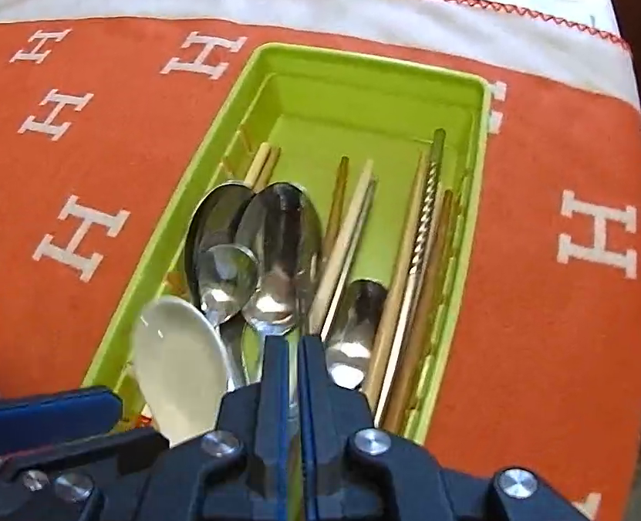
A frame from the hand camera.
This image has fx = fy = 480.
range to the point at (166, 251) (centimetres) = 18.2
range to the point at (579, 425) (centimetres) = 17.5
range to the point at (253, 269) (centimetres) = 19.5
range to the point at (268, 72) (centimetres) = 23.1
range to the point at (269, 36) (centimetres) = 29.5
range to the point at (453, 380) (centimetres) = 19.1
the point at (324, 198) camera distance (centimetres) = 23.2
